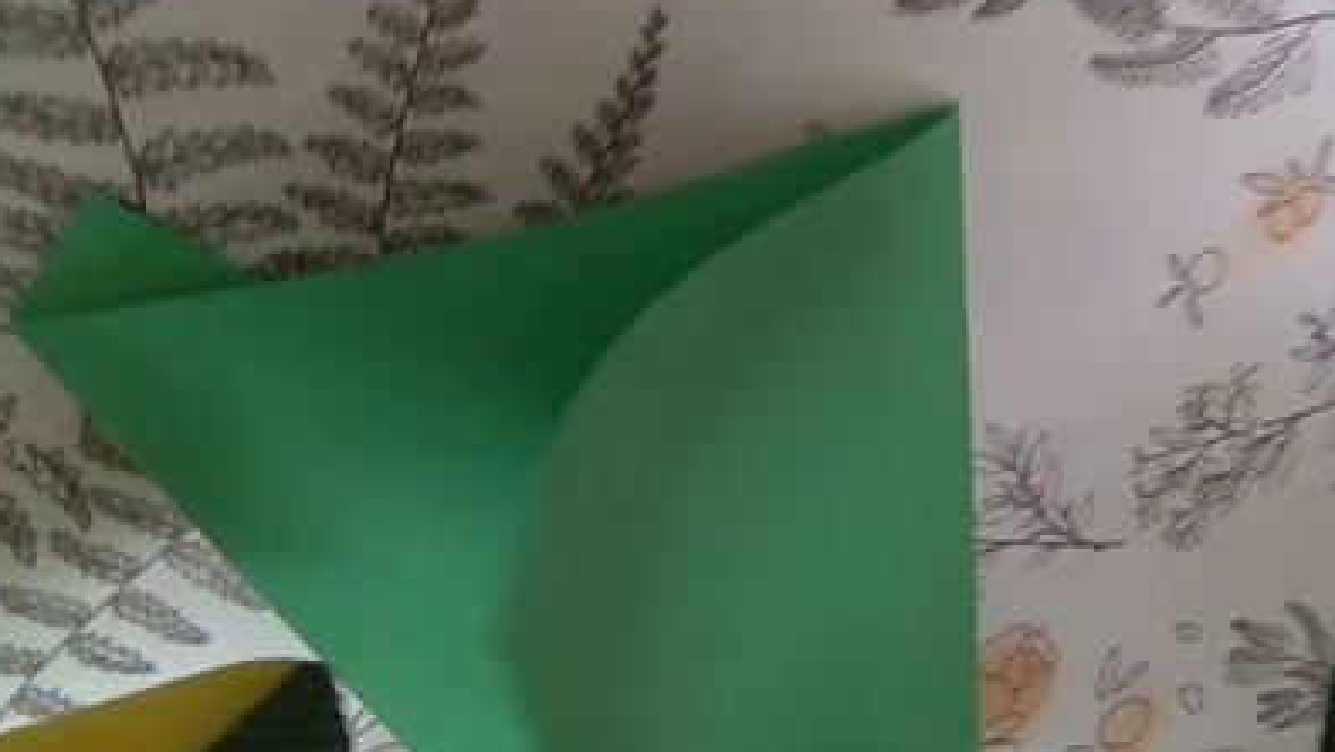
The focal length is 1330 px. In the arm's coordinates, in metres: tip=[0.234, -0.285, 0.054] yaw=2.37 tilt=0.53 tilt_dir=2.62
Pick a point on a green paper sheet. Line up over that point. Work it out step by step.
Green paper sheet: at (604, 489)
Spot straight below the gripper: (660, 517)
Offset right in the picture ≈ -0.004 m
Offset up in the picture ≈ 0.004 m
Picture right, in the arm's axes = (cos(yaw), sin(yaw)) = (cos(2.37), sin(2.37)) = (-0.717, 0.697)
Picture up, in the arm's axes = (-sin(yaw), cos(yaw)) = (-0.697, -0.717)
Move = offset right * picture right + offset up * picture up = -0.004 * (-0.717, 0.697) + 0.004 * (-0.697, -0.717) = (0.000, -0.006) m
Goal = tip + move = (0.234, -0.285) + (0.000, -0.006) = (0.234, -0.291) m
Distance to move = sqrt(0.000^2 + (-0.006)^2) = 0.006 m
Lined up already (within 0.02 m)? 0.006 < 0.02, so yes
